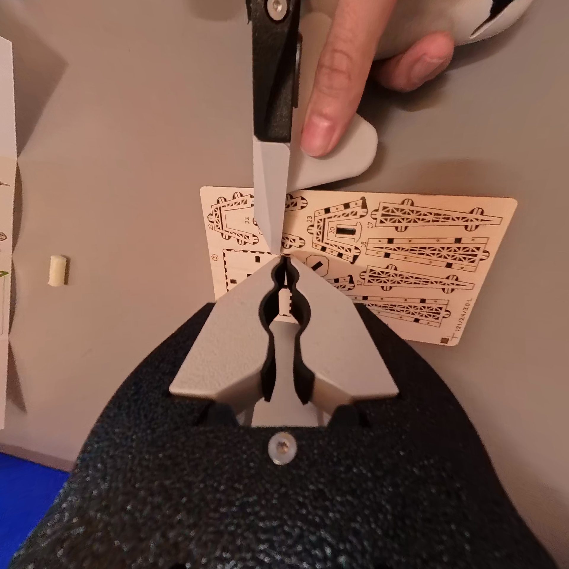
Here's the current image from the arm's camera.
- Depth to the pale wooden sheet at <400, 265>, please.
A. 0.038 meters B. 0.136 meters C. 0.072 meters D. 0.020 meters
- B
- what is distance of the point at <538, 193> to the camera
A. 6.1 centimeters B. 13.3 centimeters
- B
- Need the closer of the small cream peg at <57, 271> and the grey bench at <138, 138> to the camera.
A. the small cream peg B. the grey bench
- B
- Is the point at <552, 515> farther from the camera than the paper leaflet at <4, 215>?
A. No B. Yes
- A
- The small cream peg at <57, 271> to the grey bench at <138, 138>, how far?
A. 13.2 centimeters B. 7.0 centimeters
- A
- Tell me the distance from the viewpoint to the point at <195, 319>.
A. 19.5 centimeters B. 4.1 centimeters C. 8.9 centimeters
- C
